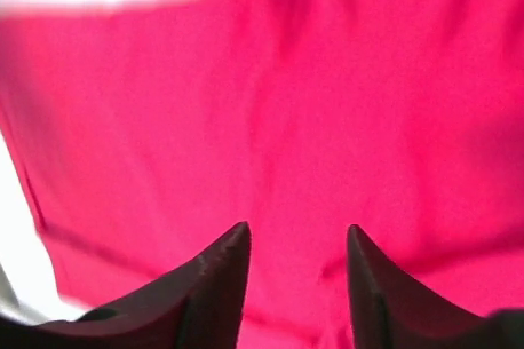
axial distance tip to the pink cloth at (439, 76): 0.078 meters
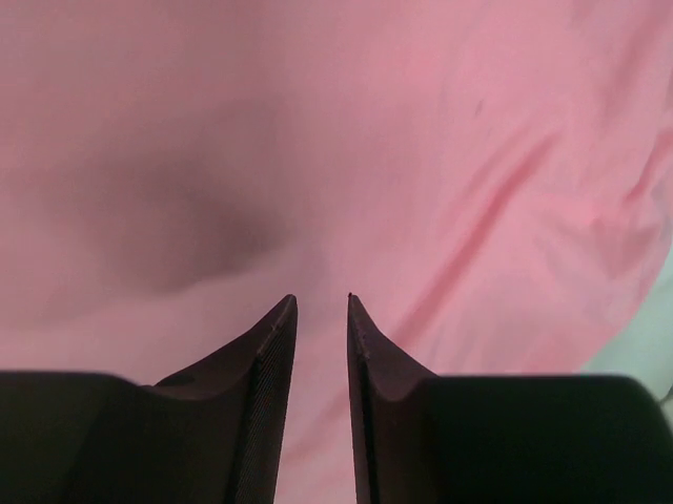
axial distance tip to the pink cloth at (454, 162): 0.069 meters
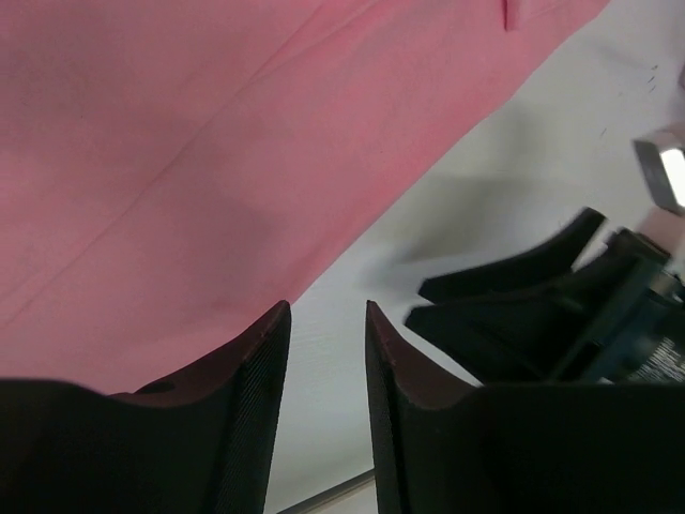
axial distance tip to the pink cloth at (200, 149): 0.082 meters
